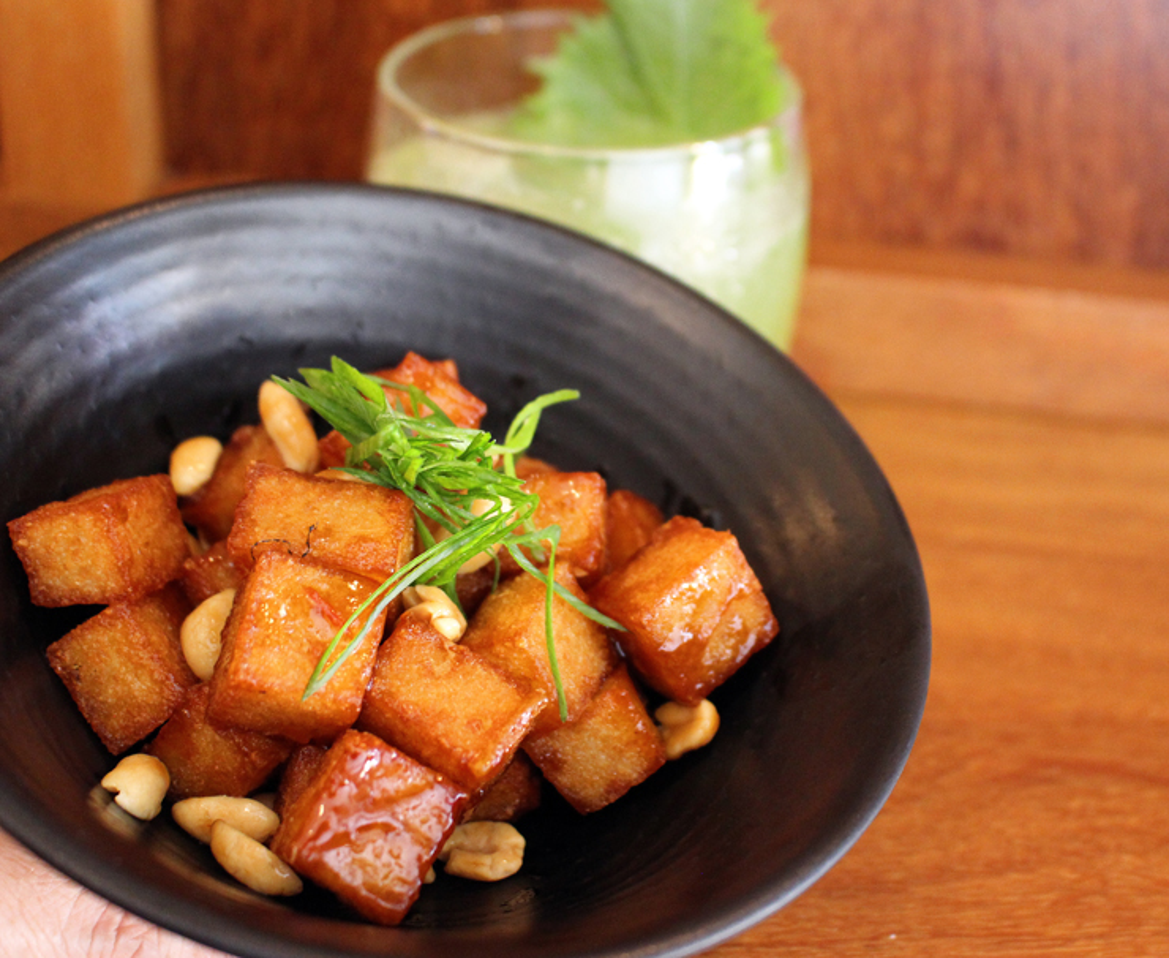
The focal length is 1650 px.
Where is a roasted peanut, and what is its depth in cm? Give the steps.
Location: (226, 813)
Endpoints: (171, 811), (278, 821)
Size in pixels = √((278 - 171)² + (821 - 811)²) = 107 px
Real size ≈ 1.5 cm
Distance from the camera = focal length × real size / size in pixels = 1650 × 1.5 / 107 = 23.1 cm
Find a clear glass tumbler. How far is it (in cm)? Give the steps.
Location: (597, 188)
Endpoints: (379, 75), (803, 255)
Size in pixels = √((803 - 379)² + (255 - 75)²) = 461 px
Real size ≈ 10.1 cm
Distance from the camera = focal length × real size / size in pixels = 1650 × 10.1 / 461 = 36.1 cm
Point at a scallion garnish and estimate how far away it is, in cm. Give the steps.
Location: (436, 494)
Endpoints: (335, 358), (566, 718)
Size in pixels = √((566 - 335)² + (718 - 358)²) = 428 px
Real size ≈ 6.7 cm
Distance from the camera = focal length × real size / size in pixels = 1650 × 6.7 / 428 = 25.8 cm
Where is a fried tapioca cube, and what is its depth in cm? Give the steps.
Location: (370, 825)
Endpoints: (334, 892), (408, 756)
Size in pixels = √((408 - 334)² + (892 - 756)²) = 155 px
Real size ≈ 2.1 cm
Distance from the camera = focal length × real size / size in pixels = 1650 × 2.1 / 155 = 22.4 cm
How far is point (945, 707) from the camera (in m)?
0.333
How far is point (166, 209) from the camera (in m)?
0.279
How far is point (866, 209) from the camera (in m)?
0.512
